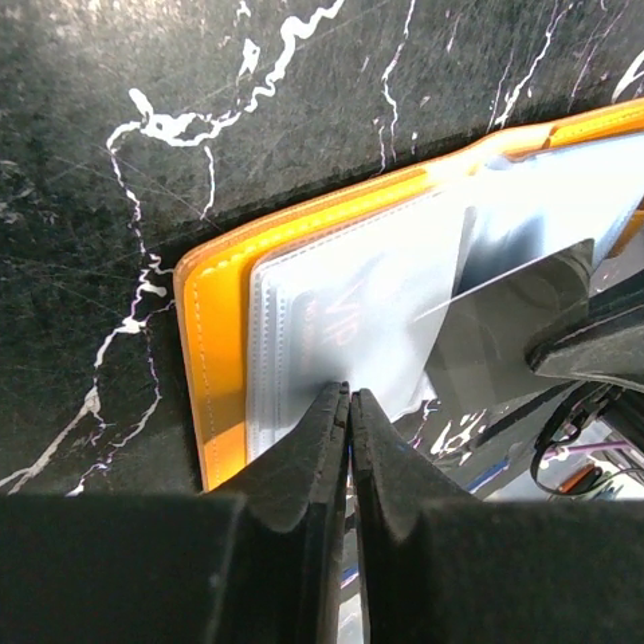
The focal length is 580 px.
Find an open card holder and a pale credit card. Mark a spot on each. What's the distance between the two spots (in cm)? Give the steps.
Open card holder: at (215, 329), depth ≈ 11.1 cm
Pale credit card: at (509, 315), depth ≈ 17.7 cm
Gap in the image plane ≈ 7.4 cm
Depth gap = 17.7 − 11.1 = 6.6 cm
Straight-line distance = √(gap in the image plane² + depth gap²) = √(7.4² + 6.6²) = 9.9 cm
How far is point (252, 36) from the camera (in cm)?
8.4
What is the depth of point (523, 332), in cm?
18.6
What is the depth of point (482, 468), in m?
0.410
